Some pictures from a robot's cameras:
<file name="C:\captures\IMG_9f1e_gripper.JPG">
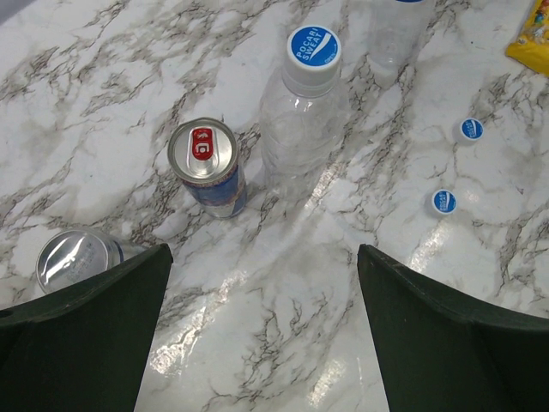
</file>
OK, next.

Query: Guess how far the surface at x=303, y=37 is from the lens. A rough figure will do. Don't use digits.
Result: Seventeen centimetres.
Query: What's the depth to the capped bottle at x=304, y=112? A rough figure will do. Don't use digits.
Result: Twenty centimetres.
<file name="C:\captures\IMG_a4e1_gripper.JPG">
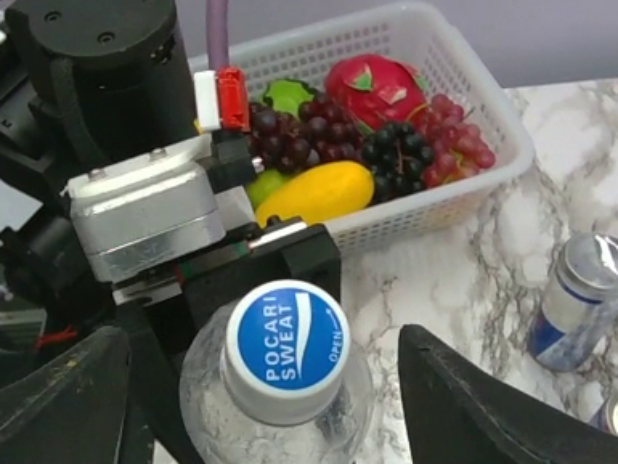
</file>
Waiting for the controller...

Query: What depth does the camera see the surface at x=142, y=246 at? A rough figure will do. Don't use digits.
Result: Eighteen centimetres.
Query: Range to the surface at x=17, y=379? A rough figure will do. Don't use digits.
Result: Fifty-eight centimetres.
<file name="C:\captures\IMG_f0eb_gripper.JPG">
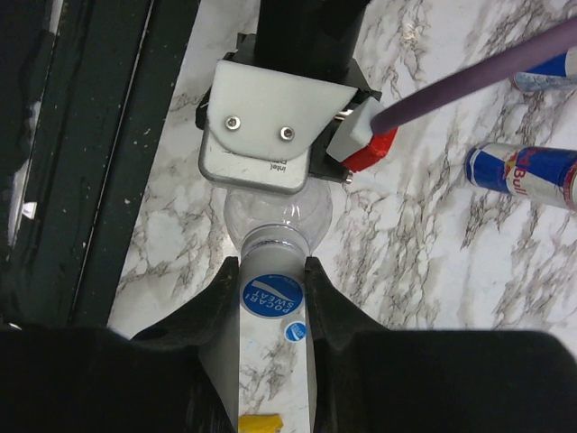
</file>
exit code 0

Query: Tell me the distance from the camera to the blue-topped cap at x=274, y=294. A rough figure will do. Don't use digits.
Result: Fourteen centimetres.
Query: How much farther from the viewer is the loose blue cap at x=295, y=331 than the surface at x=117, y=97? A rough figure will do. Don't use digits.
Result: Nine centimetres.
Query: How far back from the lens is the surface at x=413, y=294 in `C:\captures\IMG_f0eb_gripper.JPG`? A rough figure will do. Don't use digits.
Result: Forty-five centimetres.
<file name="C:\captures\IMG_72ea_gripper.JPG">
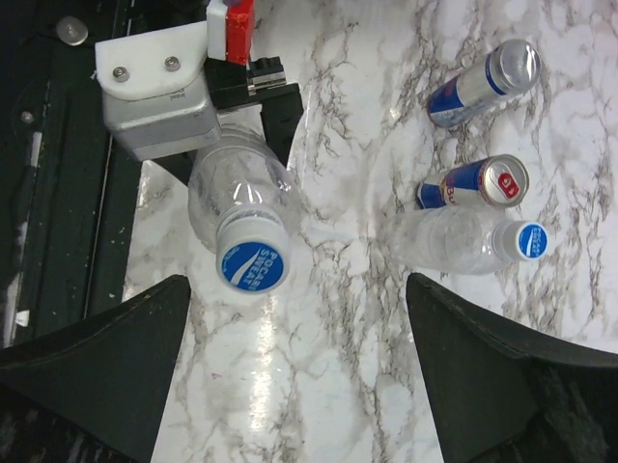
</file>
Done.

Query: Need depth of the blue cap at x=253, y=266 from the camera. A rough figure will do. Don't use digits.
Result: Fifteen centimetres.
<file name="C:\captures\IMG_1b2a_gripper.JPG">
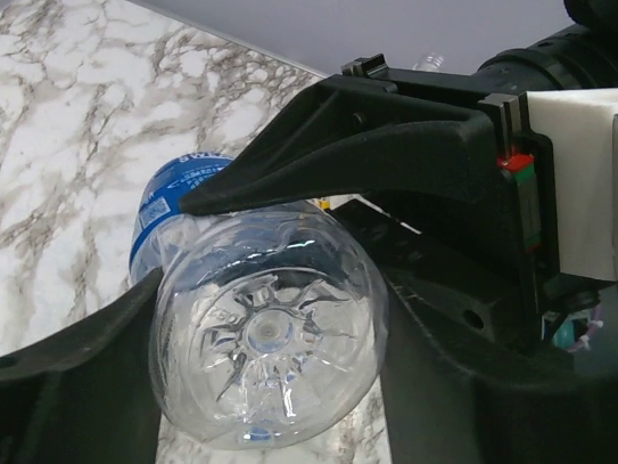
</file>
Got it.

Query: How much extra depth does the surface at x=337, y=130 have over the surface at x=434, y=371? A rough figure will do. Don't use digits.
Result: Nine centimetres.
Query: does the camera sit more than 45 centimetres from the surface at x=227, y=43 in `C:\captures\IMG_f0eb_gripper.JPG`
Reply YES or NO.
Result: NO.
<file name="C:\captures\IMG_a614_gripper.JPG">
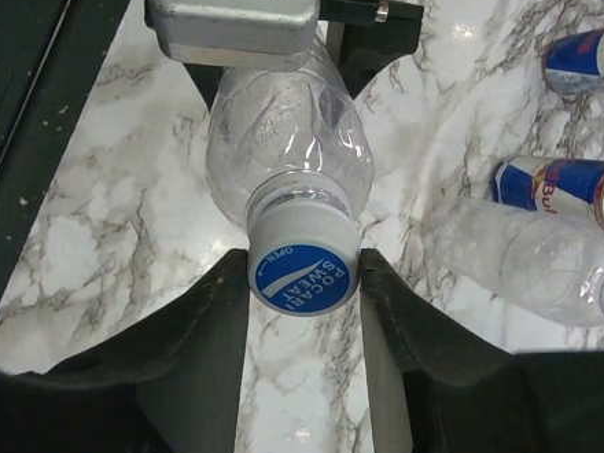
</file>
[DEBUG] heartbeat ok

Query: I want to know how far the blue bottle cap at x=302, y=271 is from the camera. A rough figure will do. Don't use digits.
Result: Fourteen centimetres.
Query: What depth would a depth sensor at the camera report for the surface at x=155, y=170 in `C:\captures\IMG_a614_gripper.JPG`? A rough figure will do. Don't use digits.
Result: Forty centimetres.
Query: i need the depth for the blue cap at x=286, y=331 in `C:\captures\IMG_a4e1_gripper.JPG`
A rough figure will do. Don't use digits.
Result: Fourteen centimetres.
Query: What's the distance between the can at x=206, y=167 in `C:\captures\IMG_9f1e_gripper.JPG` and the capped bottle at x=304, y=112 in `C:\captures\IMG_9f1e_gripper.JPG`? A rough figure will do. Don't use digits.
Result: Eight centimetres.
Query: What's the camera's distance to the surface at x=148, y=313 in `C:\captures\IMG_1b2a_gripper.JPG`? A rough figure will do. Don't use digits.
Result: Eleven centimetres.
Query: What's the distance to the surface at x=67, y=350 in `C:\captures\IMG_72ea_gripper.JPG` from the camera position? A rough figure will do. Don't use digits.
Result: Eight centimetres.
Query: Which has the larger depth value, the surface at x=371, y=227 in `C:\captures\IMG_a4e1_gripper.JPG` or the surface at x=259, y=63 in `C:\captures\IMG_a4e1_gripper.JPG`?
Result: The surface at x=259, y=63 in `C:\captures\IMG_a4e1_gripper.JPG`.
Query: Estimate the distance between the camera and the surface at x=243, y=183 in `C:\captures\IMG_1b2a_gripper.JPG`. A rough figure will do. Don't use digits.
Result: Sixteen centimetres.
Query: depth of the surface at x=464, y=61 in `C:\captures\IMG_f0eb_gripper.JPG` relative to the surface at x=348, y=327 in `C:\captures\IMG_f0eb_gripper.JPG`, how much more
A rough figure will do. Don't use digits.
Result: Thirty centimetres.
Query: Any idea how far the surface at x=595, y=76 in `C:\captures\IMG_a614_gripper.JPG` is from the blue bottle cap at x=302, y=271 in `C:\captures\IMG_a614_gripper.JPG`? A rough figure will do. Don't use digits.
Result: Thirty-seven centimetres.
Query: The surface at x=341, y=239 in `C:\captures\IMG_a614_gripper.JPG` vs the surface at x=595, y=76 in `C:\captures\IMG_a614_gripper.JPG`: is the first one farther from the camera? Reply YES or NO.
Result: NO.
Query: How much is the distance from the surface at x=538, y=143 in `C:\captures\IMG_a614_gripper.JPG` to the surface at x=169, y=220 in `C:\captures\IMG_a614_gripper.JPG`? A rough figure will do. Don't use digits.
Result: Thirty-three centimetres.
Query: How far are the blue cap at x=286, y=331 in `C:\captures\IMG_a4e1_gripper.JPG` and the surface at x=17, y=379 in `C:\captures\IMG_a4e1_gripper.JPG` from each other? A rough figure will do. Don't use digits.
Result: Fifty-three centimetres.
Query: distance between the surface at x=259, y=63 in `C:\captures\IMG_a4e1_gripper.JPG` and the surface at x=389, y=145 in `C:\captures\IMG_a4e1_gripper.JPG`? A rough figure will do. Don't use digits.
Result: Nineteen centimetres.
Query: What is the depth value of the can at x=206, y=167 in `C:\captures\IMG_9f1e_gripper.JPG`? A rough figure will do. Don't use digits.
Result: Twenty-four centimetres.
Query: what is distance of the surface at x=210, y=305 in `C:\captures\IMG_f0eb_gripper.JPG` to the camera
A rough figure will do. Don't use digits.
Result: Nine centimetres.
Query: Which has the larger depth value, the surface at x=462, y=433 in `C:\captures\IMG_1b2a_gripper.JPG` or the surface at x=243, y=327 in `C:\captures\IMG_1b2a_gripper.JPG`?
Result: The surface at x=243, y=327 in `C:\captures\IMG_1b2a_gripper.JPG`.
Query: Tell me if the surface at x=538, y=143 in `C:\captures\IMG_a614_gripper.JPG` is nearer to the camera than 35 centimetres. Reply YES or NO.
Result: NO.
